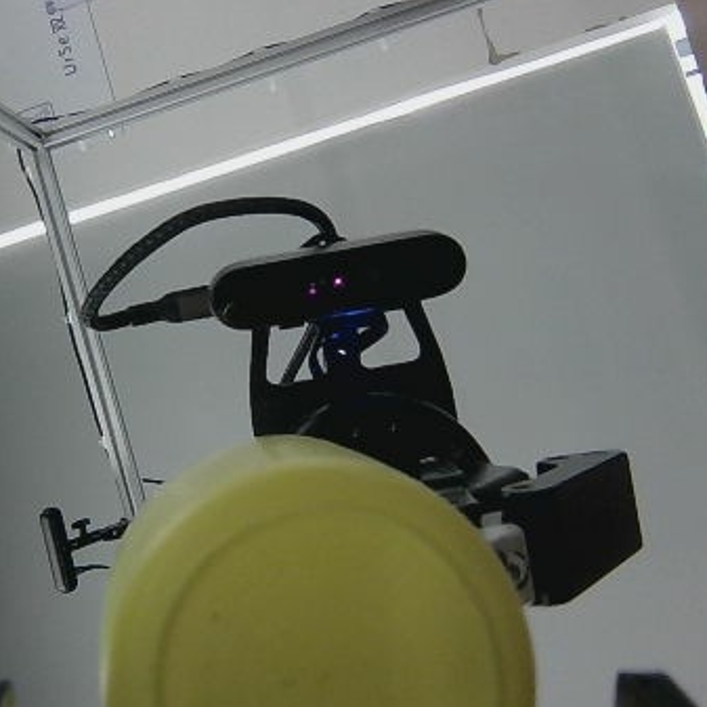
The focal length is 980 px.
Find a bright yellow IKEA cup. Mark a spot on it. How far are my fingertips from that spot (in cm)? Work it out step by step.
Where the fingertips would meet: at (308, 699), depth ≈ 16.0 cm
Bright yellow IKEA cup: at (319, 678), depth ≈ 15.5 cm
Forward = object depth − fingertip depth = 15.5 − 16.0 = -0.5 cm
Right of the fingertips ≈ 0.1 cm
Down from the fingertips ≈ -0.5 cm
Total distance = √(forward² + right² + down²) = √((-0.5)² + 0.1² + (-0.5)²) = 0.7 cm
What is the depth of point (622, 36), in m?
2.32
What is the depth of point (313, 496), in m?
0.16
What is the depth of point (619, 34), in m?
2.33
